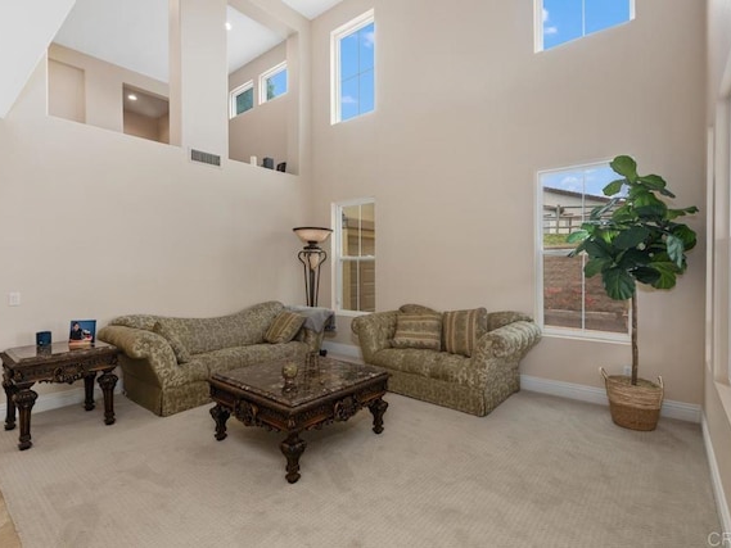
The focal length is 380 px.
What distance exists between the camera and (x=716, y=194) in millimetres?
2459

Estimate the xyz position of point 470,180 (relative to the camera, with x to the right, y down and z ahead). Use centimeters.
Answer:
(122, -109, 440)

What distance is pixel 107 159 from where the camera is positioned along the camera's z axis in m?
3.94

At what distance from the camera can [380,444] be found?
286 cm

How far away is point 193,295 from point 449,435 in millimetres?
3374

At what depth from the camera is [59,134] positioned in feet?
11.9

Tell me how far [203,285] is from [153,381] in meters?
1.54

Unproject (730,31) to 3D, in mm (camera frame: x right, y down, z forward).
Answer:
(1897, -1263, 1987)

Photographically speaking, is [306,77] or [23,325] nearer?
[23,325]

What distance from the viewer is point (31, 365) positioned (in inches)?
112

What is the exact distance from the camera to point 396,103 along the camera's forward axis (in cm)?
506

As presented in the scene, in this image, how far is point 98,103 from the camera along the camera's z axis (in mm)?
6623

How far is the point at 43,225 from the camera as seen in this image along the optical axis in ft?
11.6

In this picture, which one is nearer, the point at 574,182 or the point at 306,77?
the point at 574,182

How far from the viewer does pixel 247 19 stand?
602 cm

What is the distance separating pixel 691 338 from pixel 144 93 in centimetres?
917

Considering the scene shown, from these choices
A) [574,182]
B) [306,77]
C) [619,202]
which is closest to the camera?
[619,202]

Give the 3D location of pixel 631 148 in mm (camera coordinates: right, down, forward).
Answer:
(2403, -1139, 3450)

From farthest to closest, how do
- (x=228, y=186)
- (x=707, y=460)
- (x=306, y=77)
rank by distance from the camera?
1. (x=306, y=77)
2. (x=228, y=186)
3. (x=707, y=460)

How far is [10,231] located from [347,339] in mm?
3935

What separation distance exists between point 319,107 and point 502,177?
130 inches

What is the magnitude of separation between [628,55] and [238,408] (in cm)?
448

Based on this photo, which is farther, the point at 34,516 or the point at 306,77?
the point at 306,77
